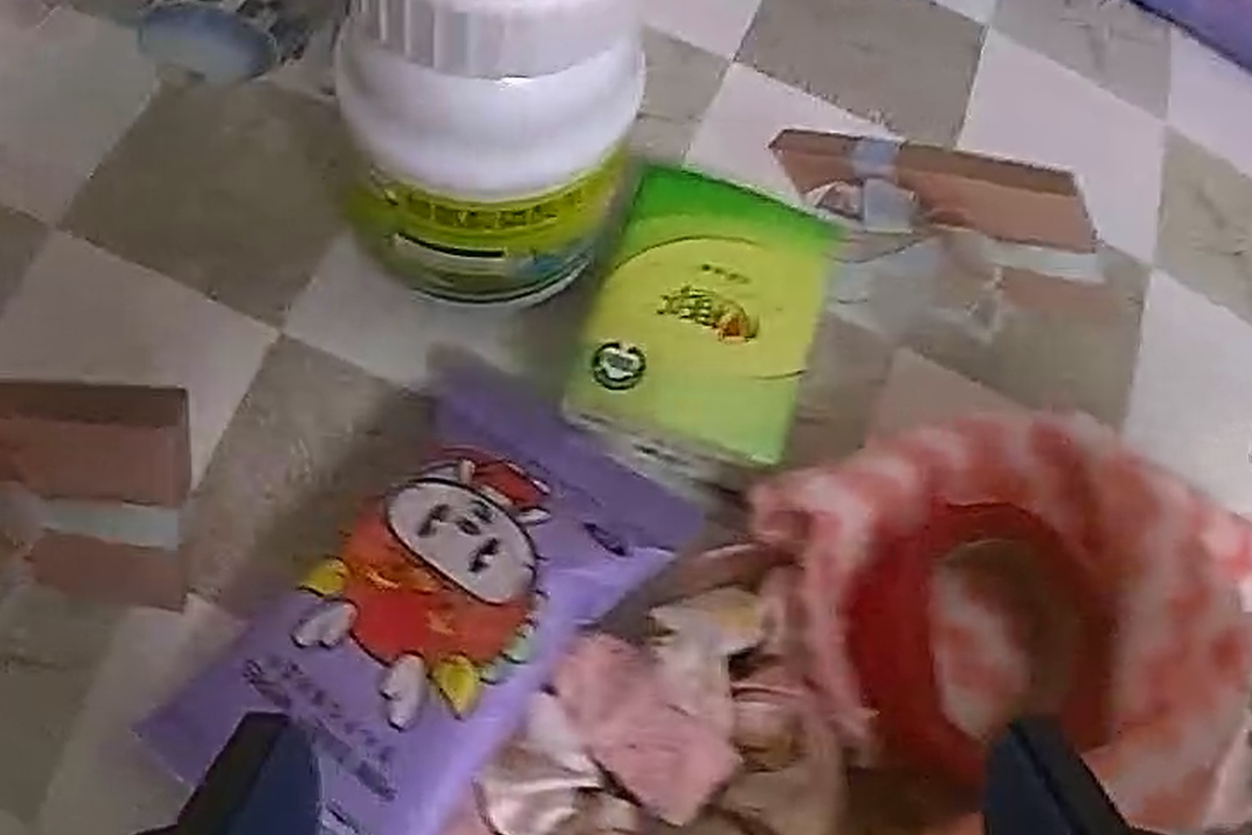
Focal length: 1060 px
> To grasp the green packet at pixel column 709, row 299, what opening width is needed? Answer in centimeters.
4.8 centimeters.
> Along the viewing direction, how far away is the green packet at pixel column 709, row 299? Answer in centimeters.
22.5 centimeters.
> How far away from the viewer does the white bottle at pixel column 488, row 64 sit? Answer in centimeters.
15.8 centimeters.
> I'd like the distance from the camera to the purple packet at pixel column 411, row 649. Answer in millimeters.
186 millimeters.
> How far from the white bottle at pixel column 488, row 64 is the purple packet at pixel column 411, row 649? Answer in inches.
4.0 inches.
